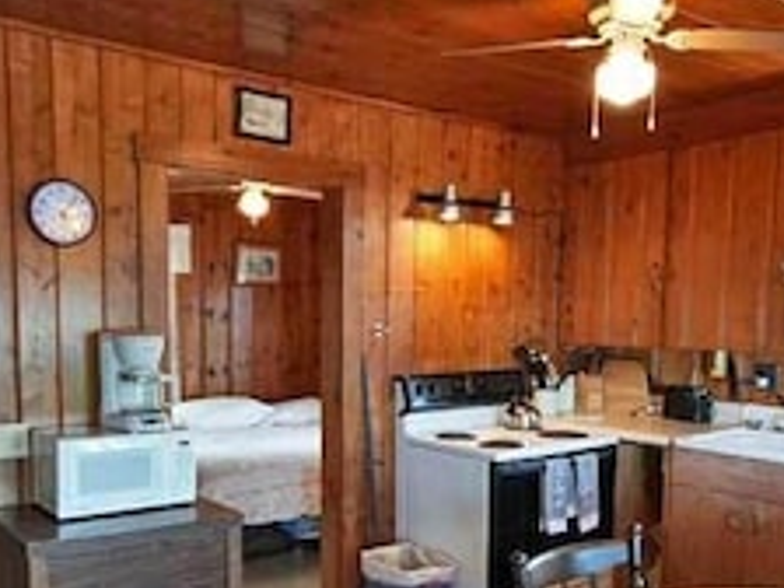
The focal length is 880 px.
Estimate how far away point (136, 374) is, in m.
3.029
